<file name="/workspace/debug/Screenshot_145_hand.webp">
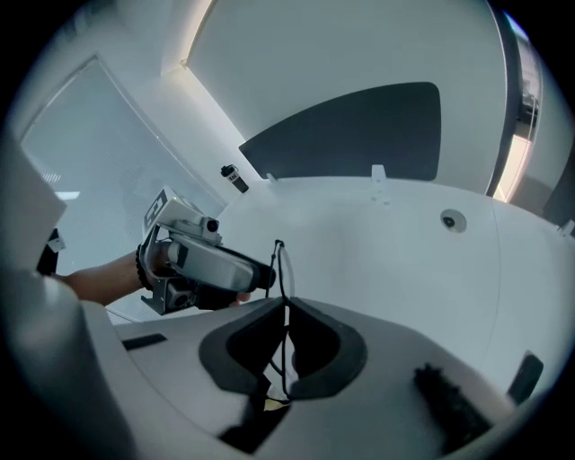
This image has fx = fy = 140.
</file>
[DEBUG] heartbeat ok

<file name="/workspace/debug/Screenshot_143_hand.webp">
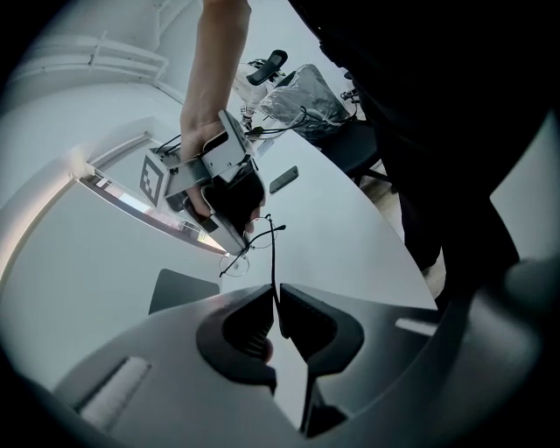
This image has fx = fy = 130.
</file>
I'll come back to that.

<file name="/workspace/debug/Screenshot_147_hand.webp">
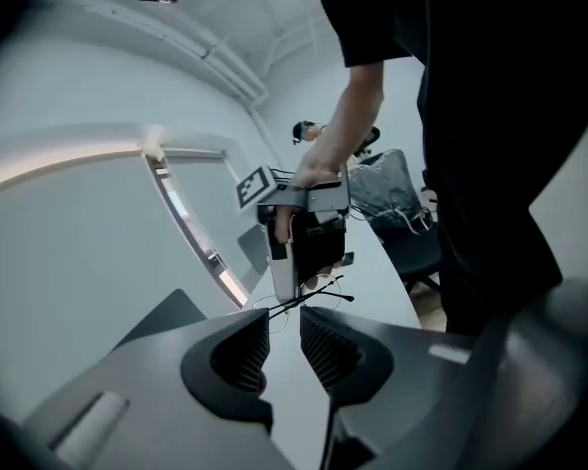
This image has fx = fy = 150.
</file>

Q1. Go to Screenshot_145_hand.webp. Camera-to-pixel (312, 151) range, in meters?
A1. 0.435 m

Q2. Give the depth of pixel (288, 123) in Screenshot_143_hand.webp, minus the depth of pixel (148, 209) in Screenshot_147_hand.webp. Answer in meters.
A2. 0.372 m

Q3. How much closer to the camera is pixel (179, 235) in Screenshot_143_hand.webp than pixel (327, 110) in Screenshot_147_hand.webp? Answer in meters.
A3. 1.241 m

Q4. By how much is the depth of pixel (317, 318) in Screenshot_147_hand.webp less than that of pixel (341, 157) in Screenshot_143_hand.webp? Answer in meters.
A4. 0.773 m

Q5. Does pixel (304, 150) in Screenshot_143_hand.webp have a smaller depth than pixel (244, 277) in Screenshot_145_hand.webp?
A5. no

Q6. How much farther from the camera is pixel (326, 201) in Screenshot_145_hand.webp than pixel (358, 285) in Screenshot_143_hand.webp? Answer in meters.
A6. 0.226 m

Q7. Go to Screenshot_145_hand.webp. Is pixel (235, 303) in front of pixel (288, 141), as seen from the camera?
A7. yes

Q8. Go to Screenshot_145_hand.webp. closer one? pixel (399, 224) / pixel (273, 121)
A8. pixel (399, 224)

